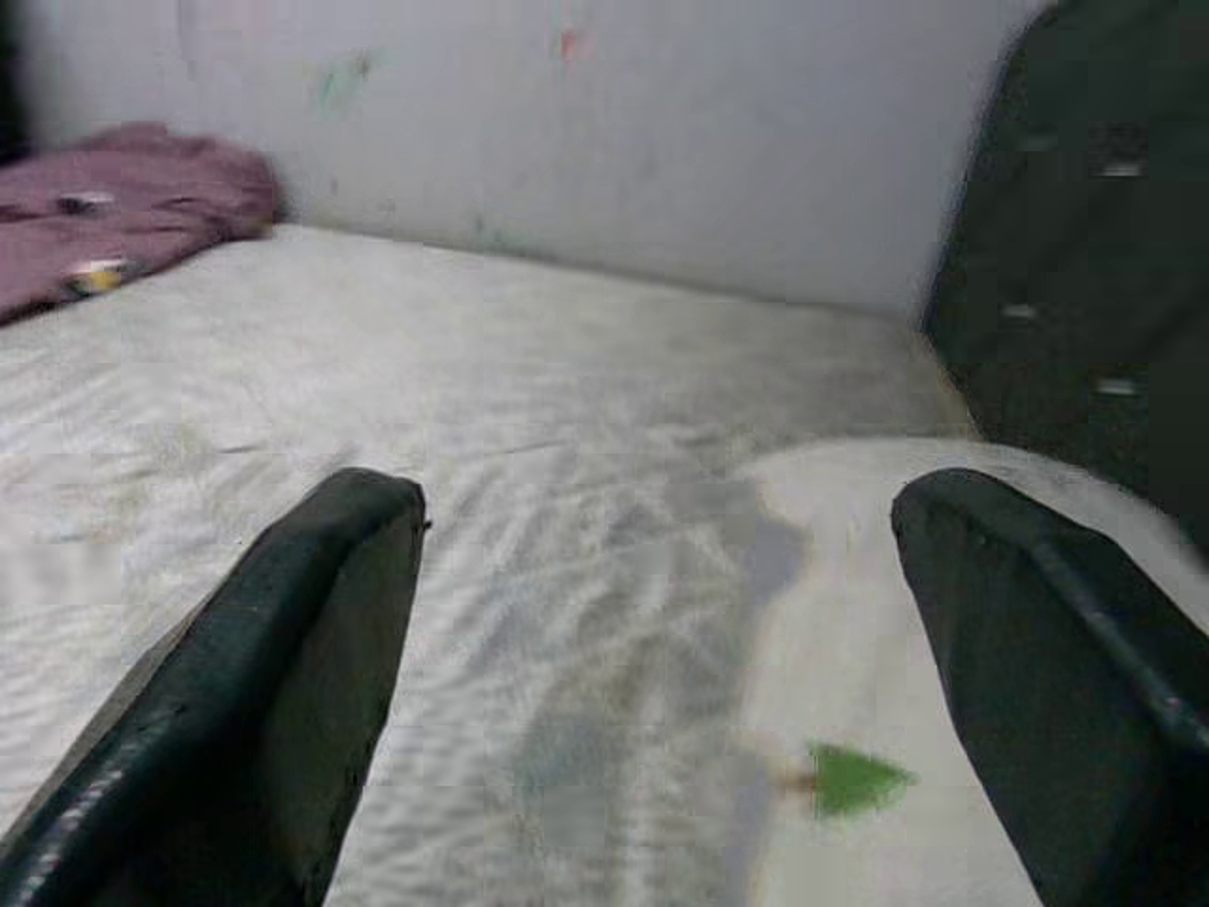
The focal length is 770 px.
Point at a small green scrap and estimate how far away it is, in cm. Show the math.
Pixel: (854, 775)
Opposite edges: (810, 781), (912, 776)
Span in pixels = √((912 − 810)² + (781 − 776)²) = 102 px
Physical span ≈ 4.6 cm
Depth = focal length × physical span / span in pixels = 770 × 4.6 / 102 = 34.7 cm
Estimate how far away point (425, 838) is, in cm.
44.5
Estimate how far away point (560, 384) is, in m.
1.00
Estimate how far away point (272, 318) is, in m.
1.10
